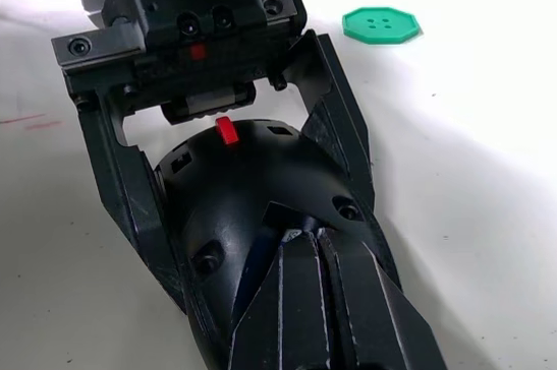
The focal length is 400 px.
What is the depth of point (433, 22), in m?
0.262
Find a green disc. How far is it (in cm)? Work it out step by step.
Position in the image: (370, 24)
Edge pixels: (343, 25), (419, 25)
Size in the image = 419 - 343 = 76 px
Real size ≈ 4.7 cm
Distance from the camera = focal length · real size / size in the image = 400 · 4.7 / 76 = 24.7 cm
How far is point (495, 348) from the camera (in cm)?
11.5
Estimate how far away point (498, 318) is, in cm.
12.1
